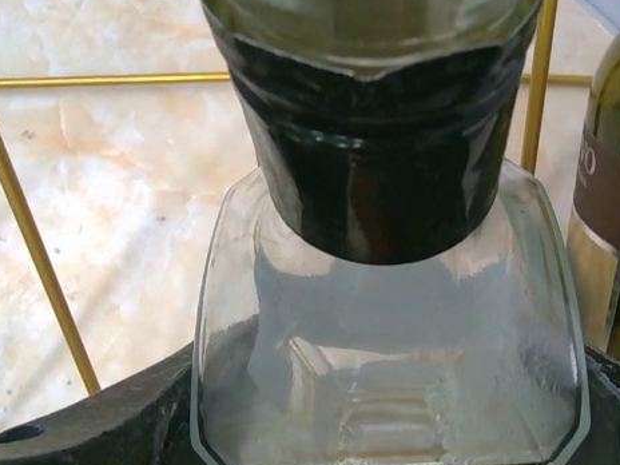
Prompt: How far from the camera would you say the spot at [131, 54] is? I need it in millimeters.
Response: approx. 336 millimeters

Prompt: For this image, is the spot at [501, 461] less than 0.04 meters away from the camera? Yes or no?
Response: no

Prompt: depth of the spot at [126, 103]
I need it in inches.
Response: approx. 13.0 inches

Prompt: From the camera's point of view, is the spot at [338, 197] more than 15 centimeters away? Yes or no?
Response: no

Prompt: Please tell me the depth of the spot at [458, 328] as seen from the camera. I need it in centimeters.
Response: approx. 8.1 centimeters

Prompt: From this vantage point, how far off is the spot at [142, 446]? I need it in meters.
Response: approx. 0.078 meters

